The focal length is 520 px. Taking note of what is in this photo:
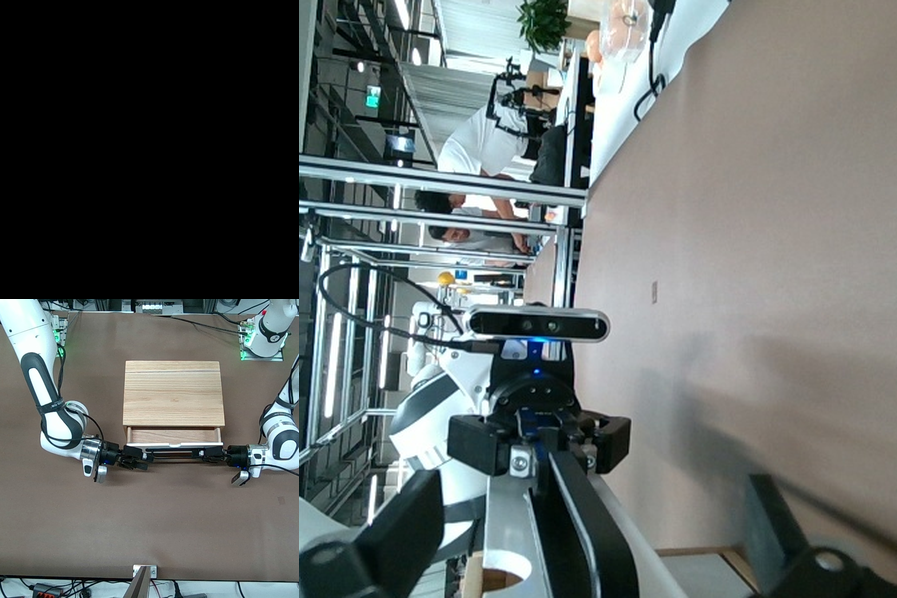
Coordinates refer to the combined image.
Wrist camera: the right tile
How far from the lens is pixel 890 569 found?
247mm

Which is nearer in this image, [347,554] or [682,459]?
[347,554]

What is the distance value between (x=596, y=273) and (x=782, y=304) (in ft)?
2.45

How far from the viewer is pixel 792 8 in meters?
0.38

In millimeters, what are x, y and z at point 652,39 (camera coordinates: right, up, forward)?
(81, 387, 760)

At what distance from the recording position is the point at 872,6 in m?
0.29

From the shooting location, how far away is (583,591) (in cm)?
20.3

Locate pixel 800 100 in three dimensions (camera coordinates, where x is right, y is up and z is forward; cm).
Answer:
(14.6, 14.3, 36.0)

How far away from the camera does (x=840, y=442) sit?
0.957 feet

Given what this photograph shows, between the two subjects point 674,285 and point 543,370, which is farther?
point 674,285

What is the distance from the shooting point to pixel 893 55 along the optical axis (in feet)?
0.88

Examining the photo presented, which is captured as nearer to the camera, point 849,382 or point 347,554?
point 347,554

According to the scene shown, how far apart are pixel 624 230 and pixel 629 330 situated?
17.9 centimetres

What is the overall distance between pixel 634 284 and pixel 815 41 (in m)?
0.47

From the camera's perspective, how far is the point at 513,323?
394 millimetres

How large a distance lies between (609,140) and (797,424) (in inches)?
32.93

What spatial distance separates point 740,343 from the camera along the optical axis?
0.43m
